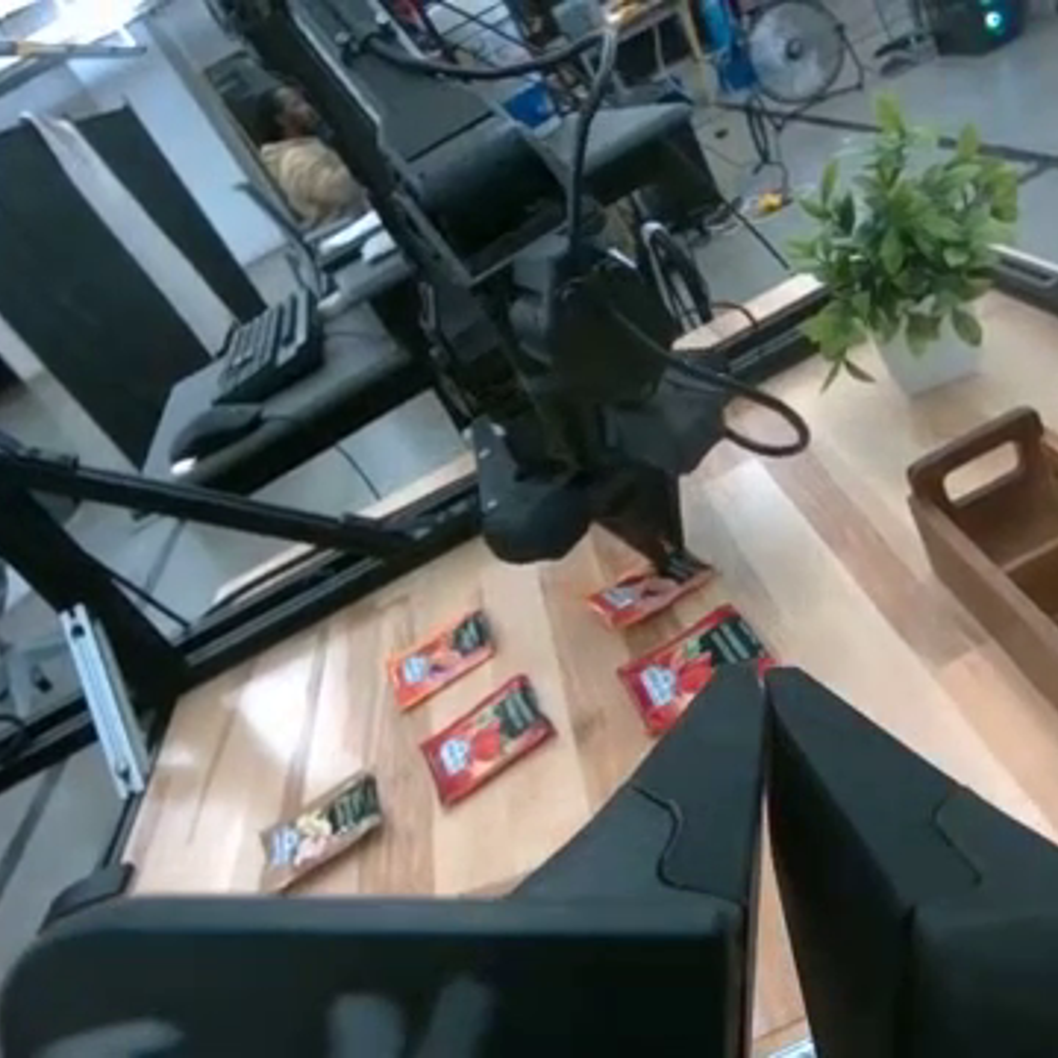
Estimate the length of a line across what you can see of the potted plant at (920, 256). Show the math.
Physical size ≈ 11.1 cm
Edge pixels: (818, 229), (988, 275)
Apparent size = √((988 − 818)² + (275 − 229)²) = 176 px
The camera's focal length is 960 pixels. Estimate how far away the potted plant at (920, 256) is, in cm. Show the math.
Depth = focal length × physical size ÷ apparent size = 960 × 11.1 ÷ 176 = 60.5 cm
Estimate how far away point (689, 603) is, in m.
0.57
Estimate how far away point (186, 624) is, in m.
0.84
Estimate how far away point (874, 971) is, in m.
0.07
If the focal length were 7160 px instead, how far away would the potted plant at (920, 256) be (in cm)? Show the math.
Depth = focal length × physical size ÷ apparent size = 7160 × 11.1 ÷ 176 = 451.6 cm
